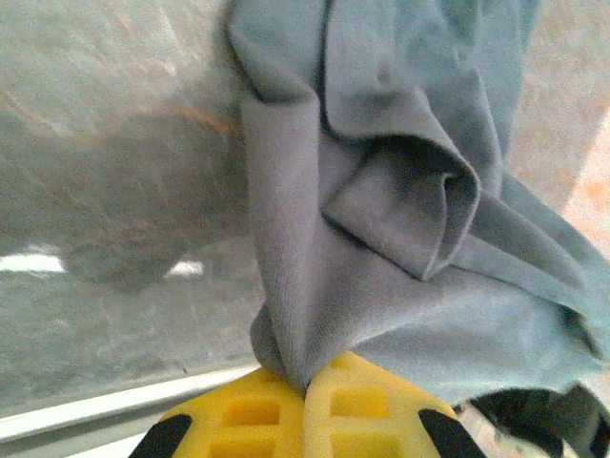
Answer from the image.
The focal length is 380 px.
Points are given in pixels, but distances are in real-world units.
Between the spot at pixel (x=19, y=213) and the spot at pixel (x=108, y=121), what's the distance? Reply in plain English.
The distance of the spot at pixel (x=19, y=213) from the spot at pixel (x=108, y=121) is about 3.8cm.
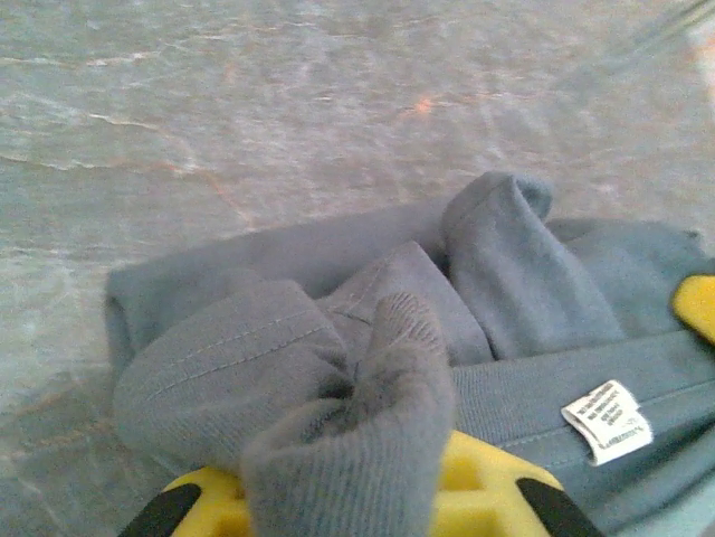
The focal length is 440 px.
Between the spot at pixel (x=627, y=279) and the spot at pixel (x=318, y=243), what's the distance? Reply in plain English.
The distance of the spot at pixel (x=627, y=279) from the spot at pixel (x=318, y=243) is about 12.7cm.
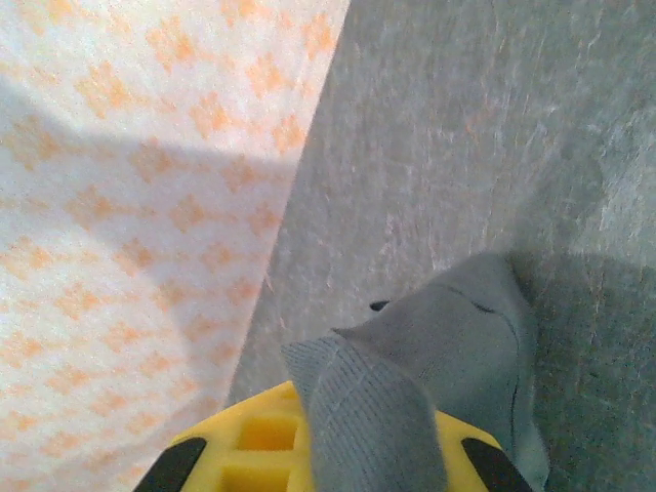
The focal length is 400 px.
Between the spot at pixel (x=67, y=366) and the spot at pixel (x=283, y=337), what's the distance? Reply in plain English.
The distance of the spot at pixel (x=67, y=366) from the spot at pixel (x=283, y=337) is about 32.1cm.
